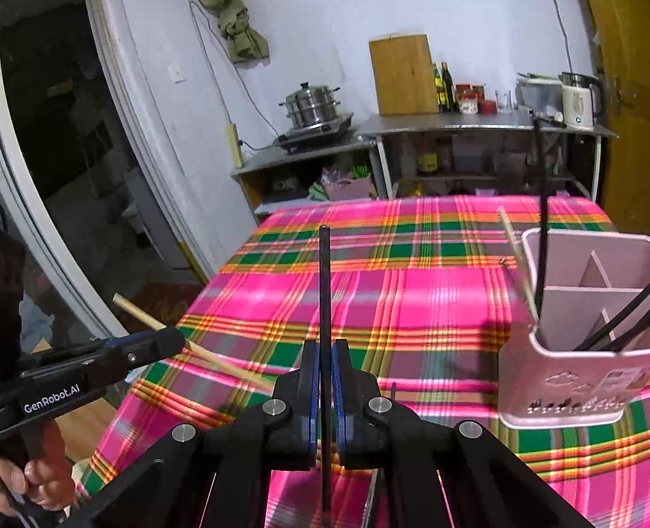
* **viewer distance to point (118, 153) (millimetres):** 2264
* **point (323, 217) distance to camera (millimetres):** 616
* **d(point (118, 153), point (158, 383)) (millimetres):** 2984
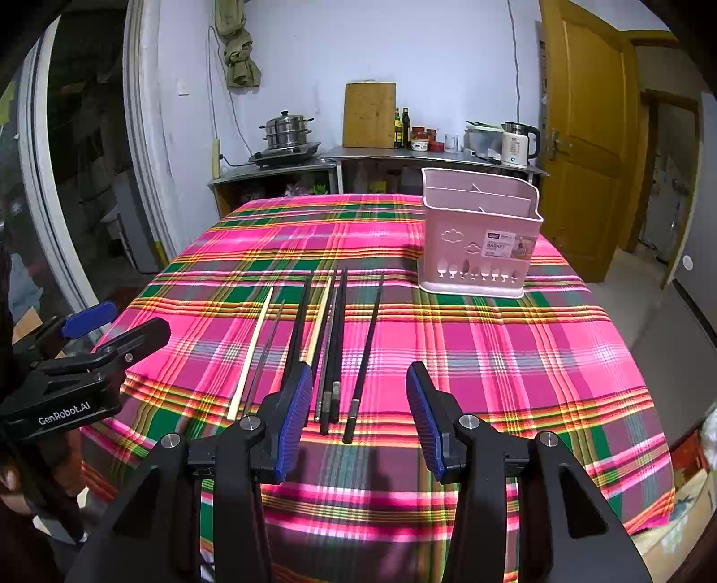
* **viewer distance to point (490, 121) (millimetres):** 1325
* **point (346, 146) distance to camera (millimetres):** 1548
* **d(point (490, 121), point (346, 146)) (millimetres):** 958
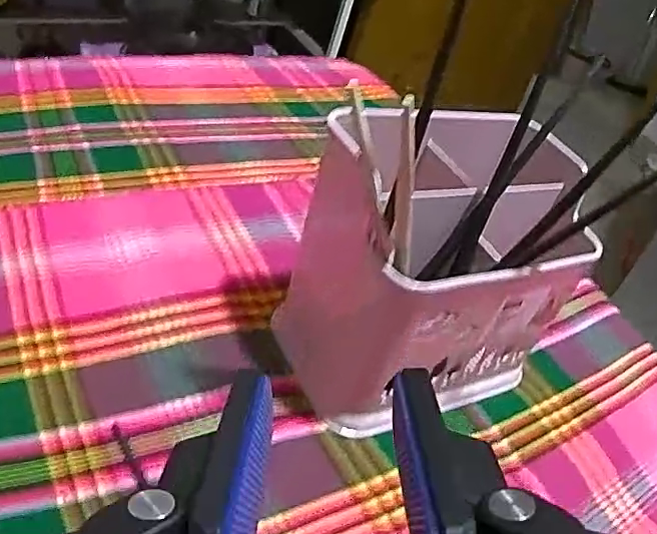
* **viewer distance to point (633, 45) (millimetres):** 3523
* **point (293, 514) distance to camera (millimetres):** 279
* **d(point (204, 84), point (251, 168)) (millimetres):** 157
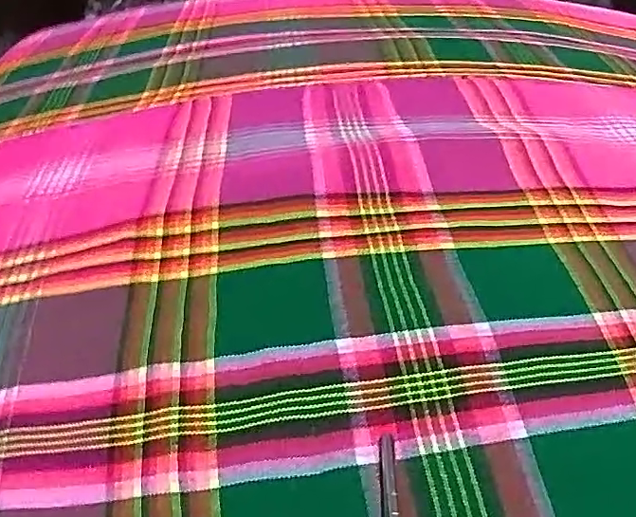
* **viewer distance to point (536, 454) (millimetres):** 133
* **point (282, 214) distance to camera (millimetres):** 209
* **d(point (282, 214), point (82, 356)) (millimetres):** 84
